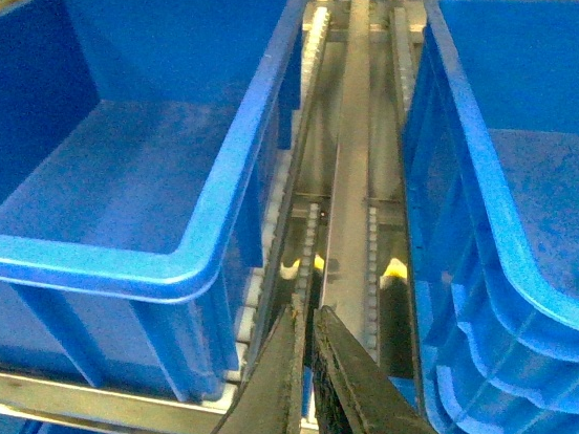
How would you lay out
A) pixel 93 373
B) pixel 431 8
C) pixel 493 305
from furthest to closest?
pixel 431 8 > pixel 93 373 > pixel 493 305

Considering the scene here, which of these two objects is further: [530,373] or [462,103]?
[462,103]

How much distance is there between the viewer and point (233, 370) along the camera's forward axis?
31.5 cm

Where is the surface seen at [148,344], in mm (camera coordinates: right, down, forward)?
(-82, 74, 237)

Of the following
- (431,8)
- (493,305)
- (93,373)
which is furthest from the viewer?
(431,8)

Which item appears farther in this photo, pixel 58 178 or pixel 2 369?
pixel 58 178

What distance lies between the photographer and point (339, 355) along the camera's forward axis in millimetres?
80

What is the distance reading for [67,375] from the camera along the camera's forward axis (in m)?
0.311

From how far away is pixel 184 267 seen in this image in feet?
0.605

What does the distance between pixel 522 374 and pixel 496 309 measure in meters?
0.041

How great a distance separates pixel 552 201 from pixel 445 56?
0.796 ft

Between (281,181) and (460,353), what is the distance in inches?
11.71

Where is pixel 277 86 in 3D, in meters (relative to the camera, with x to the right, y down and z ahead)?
(-0.010, -0.107, 0.343)

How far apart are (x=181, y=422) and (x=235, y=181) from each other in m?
0.205

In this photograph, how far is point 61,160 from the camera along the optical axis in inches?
22.16

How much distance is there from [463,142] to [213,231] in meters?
0.178

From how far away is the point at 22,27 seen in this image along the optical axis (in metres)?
0.512

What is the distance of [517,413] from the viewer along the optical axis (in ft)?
0.776

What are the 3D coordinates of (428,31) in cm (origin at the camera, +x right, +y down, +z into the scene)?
(14.2, -18.9, 43.4)

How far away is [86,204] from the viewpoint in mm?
495

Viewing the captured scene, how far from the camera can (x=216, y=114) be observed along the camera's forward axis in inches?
25.51

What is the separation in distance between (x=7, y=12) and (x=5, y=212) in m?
0.243

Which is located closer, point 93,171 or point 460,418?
point 460,418
